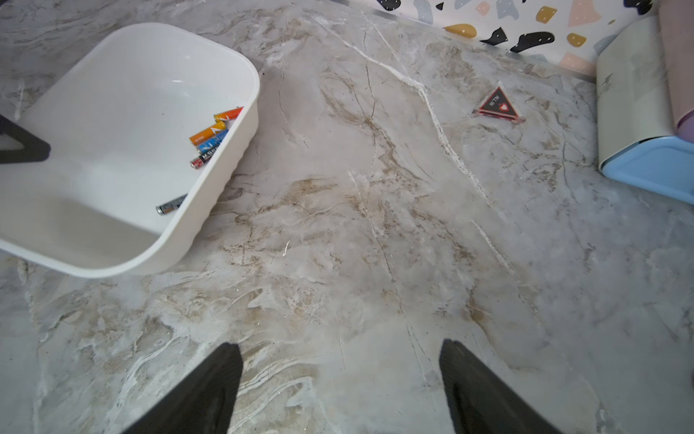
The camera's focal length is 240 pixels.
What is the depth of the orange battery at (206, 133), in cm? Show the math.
Real size ≈ 4.5 cm
Opposite edges: (191, 142), (224, 124)
Apparent size = √((224 − 191)² + (142 − 124)²) = 38 px
Depth = focal length × real size ÷ apparent size = 240 × 4.5 ÷ 38 = 28.4 cm
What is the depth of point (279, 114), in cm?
33.7
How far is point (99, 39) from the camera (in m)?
0.380
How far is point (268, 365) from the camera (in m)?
0.238
